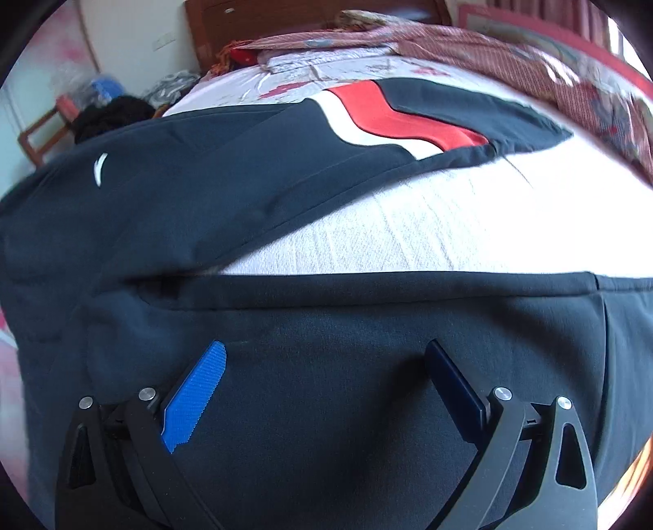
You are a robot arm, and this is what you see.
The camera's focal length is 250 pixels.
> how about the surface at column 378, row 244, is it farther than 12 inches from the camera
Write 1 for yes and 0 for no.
0
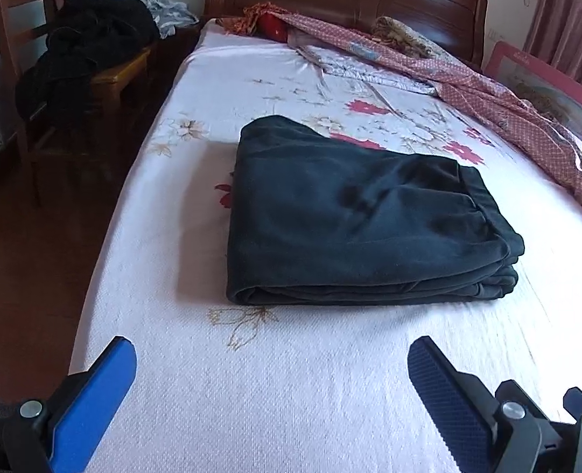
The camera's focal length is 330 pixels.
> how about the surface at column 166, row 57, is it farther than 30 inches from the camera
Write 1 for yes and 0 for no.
1
